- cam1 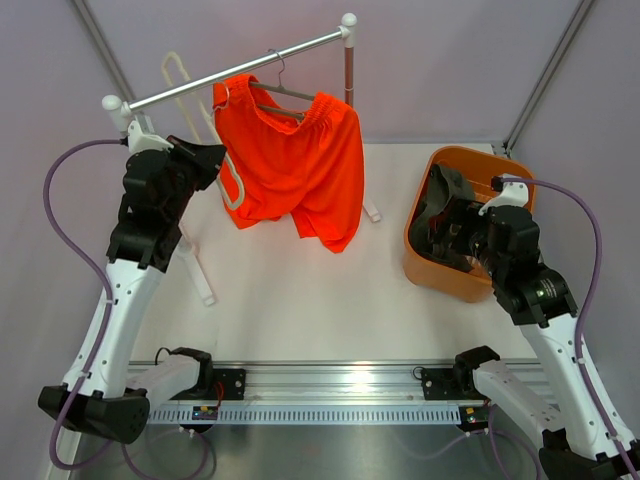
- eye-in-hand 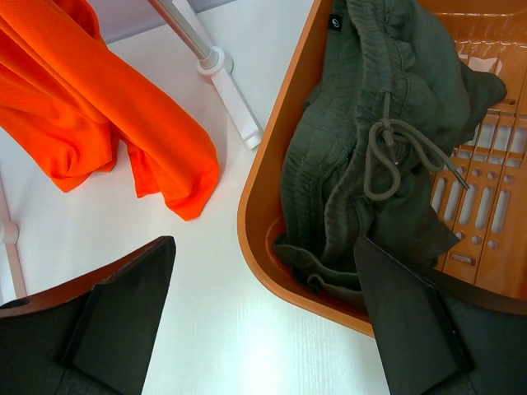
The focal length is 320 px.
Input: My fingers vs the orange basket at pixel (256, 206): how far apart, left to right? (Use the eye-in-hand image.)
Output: left 0.3 inches
